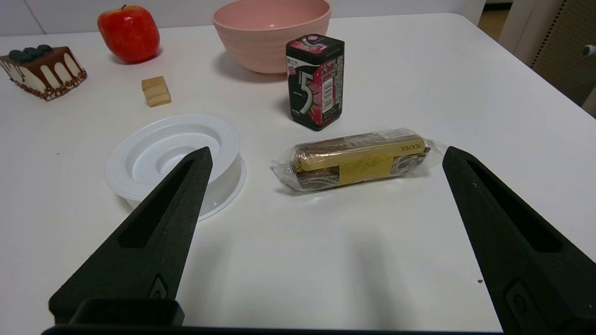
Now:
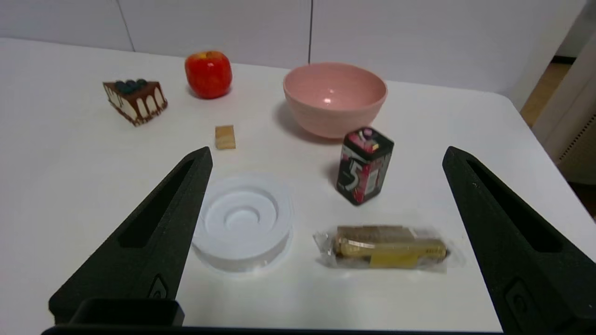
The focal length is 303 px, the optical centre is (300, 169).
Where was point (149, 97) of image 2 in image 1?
[58, 64]
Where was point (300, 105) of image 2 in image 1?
[233, 33]
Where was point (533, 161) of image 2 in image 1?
[499, 62]
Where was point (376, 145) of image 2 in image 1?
[324, 46]
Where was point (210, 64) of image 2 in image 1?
[127, 18]
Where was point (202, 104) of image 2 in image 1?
[128, 69]
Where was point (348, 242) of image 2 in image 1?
[309, 155]
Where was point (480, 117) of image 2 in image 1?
[436, 34]
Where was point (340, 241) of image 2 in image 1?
[299, 157]
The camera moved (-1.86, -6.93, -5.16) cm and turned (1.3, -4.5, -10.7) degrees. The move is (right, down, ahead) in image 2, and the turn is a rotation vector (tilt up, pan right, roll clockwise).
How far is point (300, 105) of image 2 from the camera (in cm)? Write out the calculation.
Same point in image 1: (233, 33)
Lens distortion: small
Without the rotation = (233, 33) rotated by (-1.3, 4.5, 10.7) degrees = (283, 35)
Parallax in y = 35 − 105 = -70 px
Pixels from centre = 35 − 169 = -134 px
Depth = (focal length × move down − pixels from centre × move ahead) / parallax = (303 × (-6.93) − (-134) × (-5.16)) / (-70) = (-2099.79 − 691.44) / (-70) = -2791.23 / (-70) = 39.9 cm
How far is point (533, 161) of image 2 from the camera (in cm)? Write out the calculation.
Same point in image 1: (499, 62)
Lens distortion: small
Without the rotation = (499, 62) rotated by (-1.3, 4.5, 10.7) degrees = (551, 106)
Parallax in y = 106 − 161 = -55 px
Pixels from centre = 106 − 169 = -63 px
Depth = (focal length × move down − pixels from centre × move ahead) / parallax = (303 × (-6.93) − (-63) × (-5.16)) / (-55) = (-2099.79 − 325.08) / (-55) = -2424.87 / (-55) = 44.1 cm
